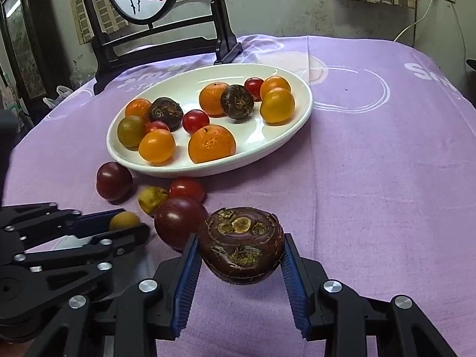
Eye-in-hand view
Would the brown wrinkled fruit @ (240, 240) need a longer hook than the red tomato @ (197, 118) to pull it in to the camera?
no

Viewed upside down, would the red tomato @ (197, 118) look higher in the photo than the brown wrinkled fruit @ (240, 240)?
no

